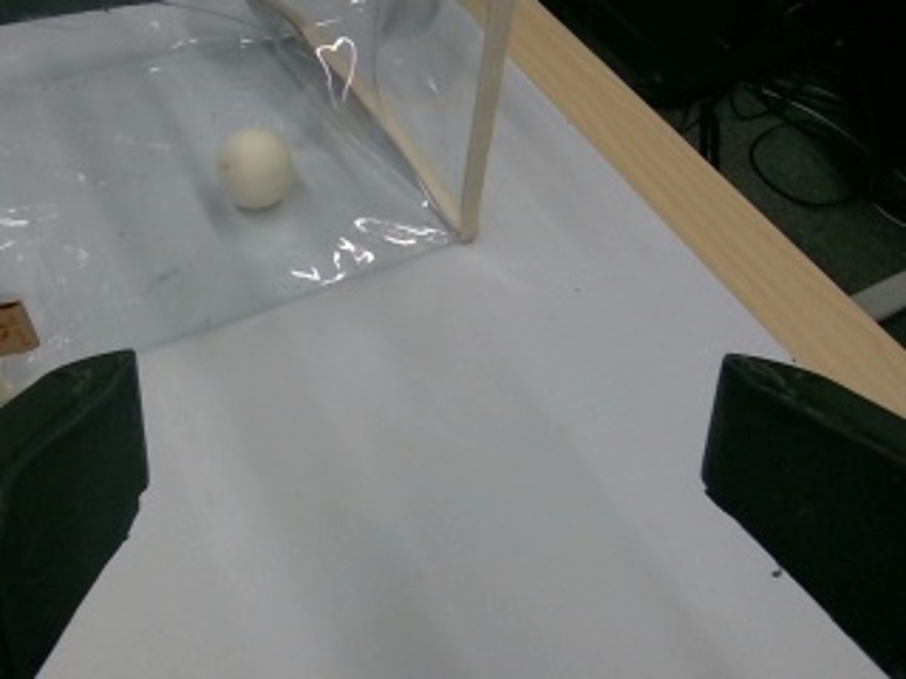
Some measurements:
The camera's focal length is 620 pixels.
gripper aperture needed for the ball at [256, 168]?
Options: 0.9 cm | 8.9 cm | 2.0 cm | 4.2 cm
4.2 cm
What's the depth of the ball at [256, 168] in this frame?
Options: 15.9 cm | 33.2 cm | 7.6 cm
33.2 cm
